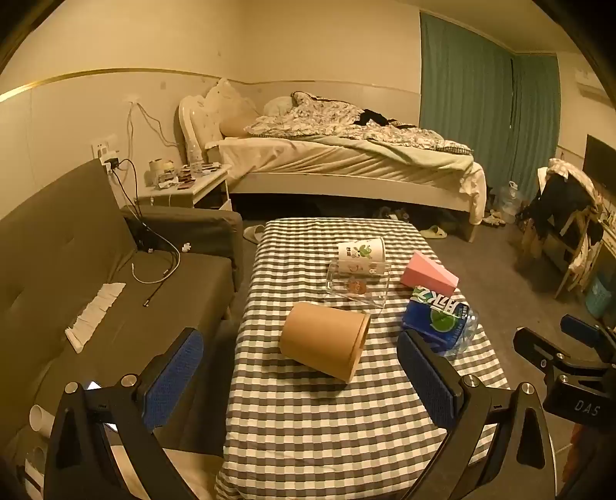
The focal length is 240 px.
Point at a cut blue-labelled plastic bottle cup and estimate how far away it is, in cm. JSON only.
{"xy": [441, 319], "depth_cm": 27.0}
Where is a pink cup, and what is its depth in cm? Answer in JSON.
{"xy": [428, 274], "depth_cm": 35.6}
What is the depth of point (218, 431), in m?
0.54
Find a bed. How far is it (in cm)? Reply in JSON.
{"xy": [346, 154], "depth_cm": 132.3}
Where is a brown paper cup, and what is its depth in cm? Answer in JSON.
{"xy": [324, 340], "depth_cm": 24.1}
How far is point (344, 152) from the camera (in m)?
1.32
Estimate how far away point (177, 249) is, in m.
0.86
